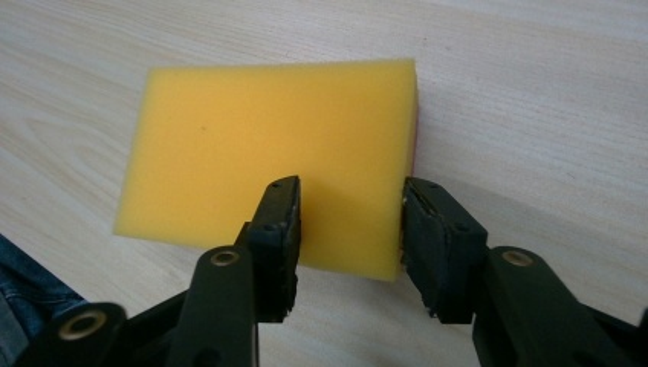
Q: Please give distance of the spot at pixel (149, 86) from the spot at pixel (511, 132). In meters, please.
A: 0.142
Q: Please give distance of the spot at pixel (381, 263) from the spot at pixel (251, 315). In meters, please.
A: 0.045
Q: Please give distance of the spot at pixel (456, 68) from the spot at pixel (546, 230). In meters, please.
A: 0.069
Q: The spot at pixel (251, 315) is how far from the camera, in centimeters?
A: 5.4
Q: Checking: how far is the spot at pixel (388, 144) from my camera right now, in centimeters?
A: 10.5
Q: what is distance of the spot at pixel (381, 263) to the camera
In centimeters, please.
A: 9.0
